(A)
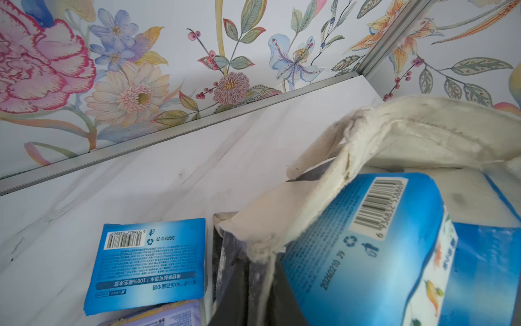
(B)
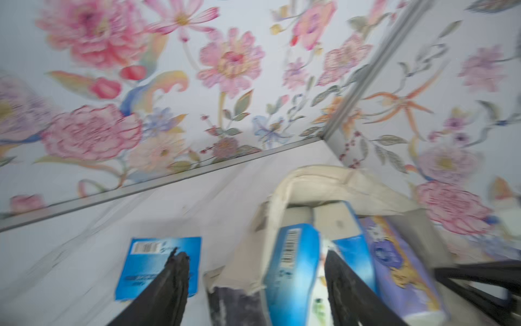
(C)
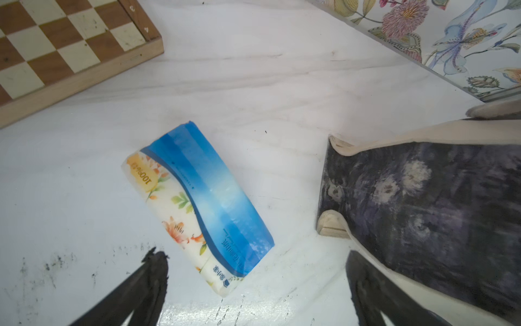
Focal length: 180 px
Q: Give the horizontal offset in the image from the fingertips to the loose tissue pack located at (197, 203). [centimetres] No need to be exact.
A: Left 5 cm
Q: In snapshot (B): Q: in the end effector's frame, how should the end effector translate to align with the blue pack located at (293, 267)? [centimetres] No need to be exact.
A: Right 4 cm, down 11 cm
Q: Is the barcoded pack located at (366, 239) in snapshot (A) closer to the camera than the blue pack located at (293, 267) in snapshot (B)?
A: Yes
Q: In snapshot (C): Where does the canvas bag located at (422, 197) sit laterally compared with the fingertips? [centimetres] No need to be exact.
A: Right 17 cm
